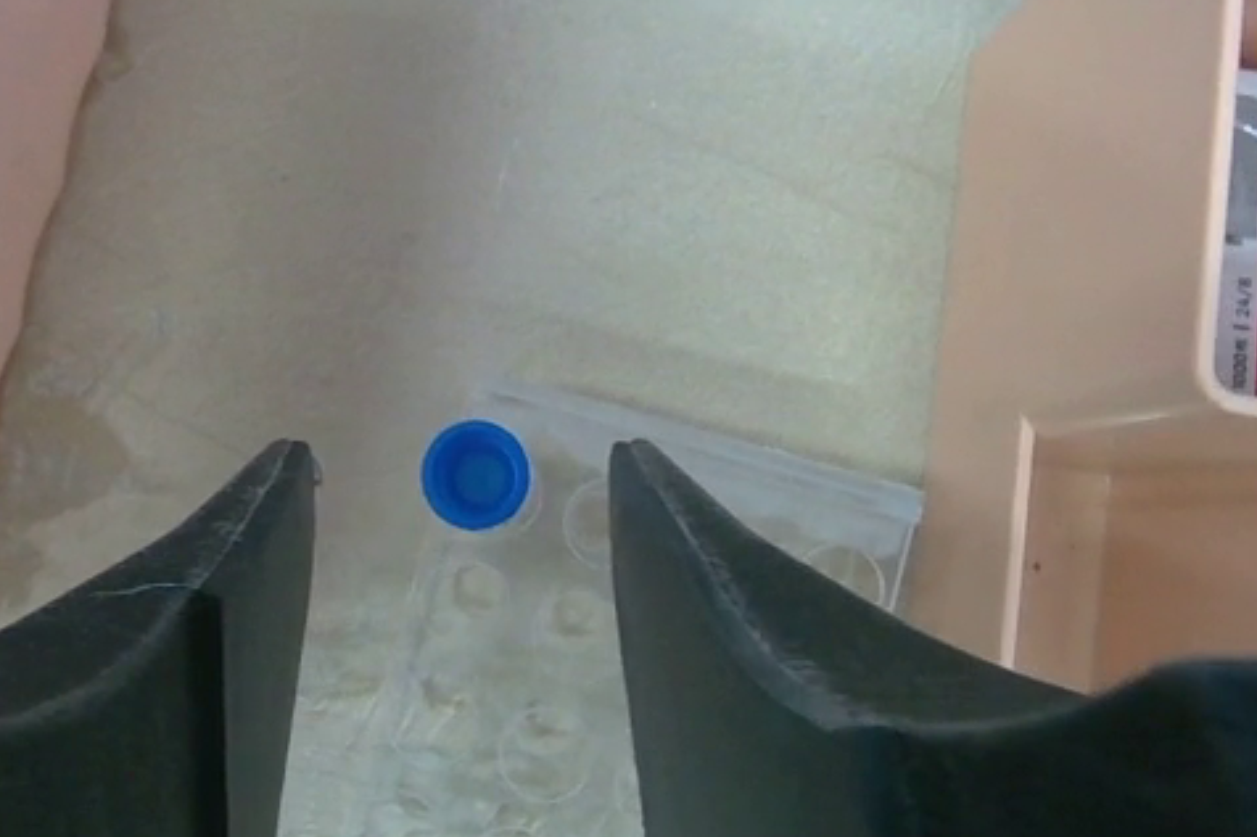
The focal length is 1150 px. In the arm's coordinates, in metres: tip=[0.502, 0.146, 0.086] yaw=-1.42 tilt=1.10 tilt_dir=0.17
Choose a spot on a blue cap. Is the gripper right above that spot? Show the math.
Blue cap: pixel (479, 460)
Going straight down, the gripper lands at: (460, 463)
Offset right in the image ~ 0.003 m
Offset up in the image ~ -0.001 m
Image right, in the arm's axes = (cos(yaw), sin(yaw)) = (cos(-1.42), sin(-1.42)) = (0.150, -0.989)
Image up, in the arm's axes = (-sin(yaw), cos(yaw)) = (0.989, 0.150)
Move = offset right * image right + offset up * image up = 0.003 * (0.150, -0.989) + (-0.001) * (0.989, 0.150) = (-0.001, -0.003) m
New position = tip + move = (0.502, 0.146) + (-0.001, -0.003) = (0.501, 0.143) m
Distance to move = sqrt((-0.001)**2 + (-0.003)**2) = 0.003 m
Lined up (within 0.02 m)? 0.003 < 0.02, so yes
